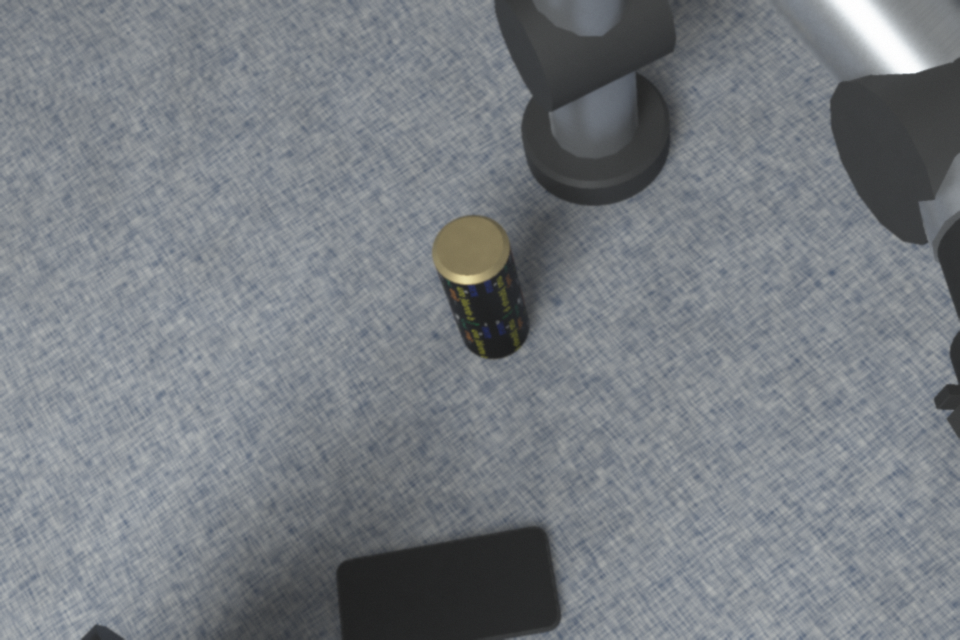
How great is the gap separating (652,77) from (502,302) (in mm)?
283

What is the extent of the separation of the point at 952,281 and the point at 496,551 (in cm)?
41.6

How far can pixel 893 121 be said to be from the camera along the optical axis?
59.1 cm

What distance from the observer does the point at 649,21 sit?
859 mm

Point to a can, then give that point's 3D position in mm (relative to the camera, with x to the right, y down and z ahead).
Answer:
[482,285], at (2, -23, 851)

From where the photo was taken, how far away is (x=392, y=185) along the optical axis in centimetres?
104.4

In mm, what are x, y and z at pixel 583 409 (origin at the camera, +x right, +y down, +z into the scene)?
(76, 66, 937)

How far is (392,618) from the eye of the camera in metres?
0.882

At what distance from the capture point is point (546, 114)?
1.010 m

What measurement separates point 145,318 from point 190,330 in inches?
1.62

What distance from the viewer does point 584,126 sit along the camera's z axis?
3.113 ft

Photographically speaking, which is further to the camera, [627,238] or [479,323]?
[627,238]

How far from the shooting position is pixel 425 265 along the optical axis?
3.305 ft

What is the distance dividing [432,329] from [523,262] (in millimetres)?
89

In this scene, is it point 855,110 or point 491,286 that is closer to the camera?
point 855,110

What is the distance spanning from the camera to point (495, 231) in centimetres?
85.7

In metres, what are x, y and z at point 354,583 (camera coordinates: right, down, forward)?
(-0.088, 0.185, 0.897)
